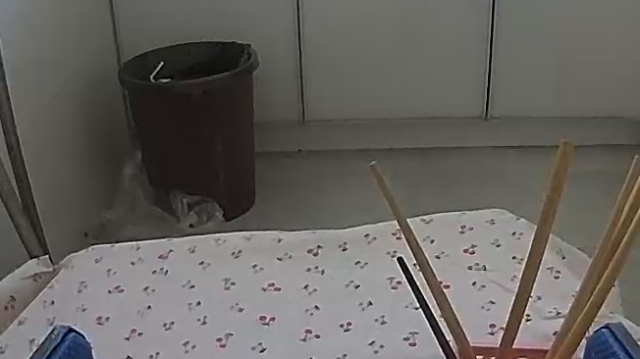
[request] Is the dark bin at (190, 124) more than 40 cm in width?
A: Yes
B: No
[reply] B
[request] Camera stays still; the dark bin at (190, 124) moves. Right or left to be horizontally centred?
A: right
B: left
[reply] A
